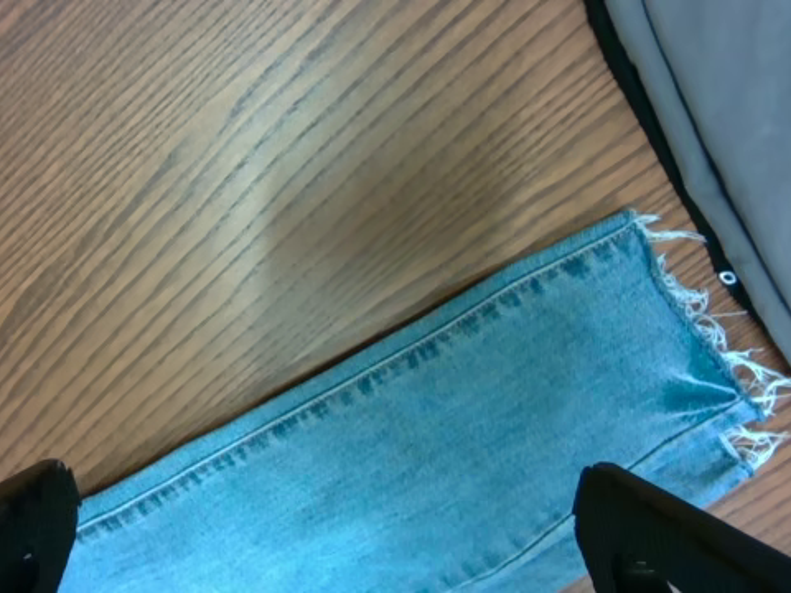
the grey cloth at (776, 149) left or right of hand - right
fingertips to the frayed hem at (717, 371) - 27.1 cm
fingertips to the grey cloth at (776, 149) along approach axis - 17.2 cm
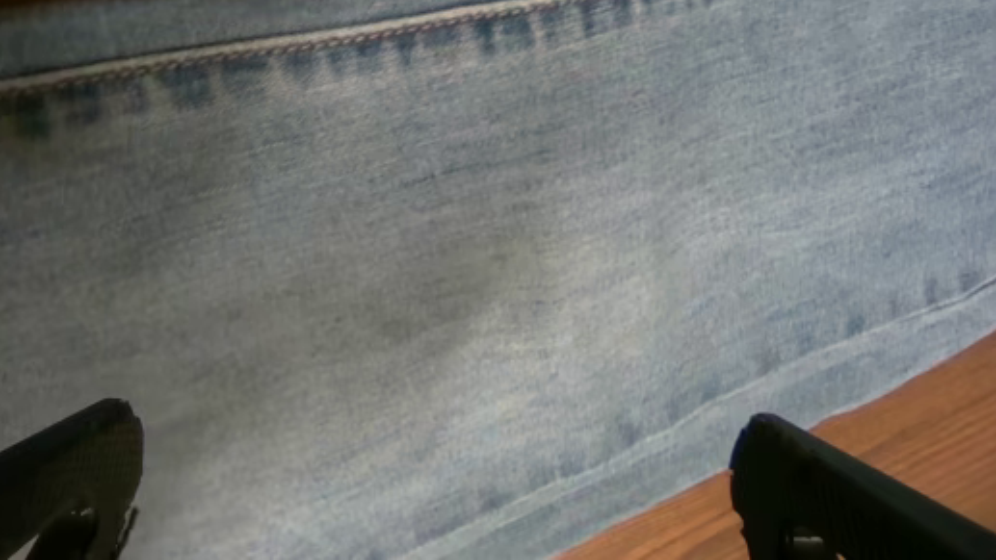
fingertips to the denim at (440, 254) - 7.8 cm
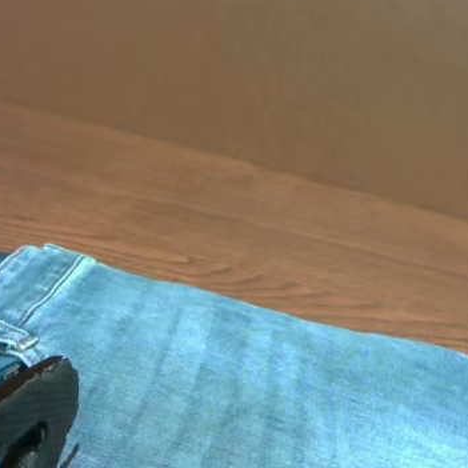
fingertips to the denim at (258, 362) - 18.7 cm
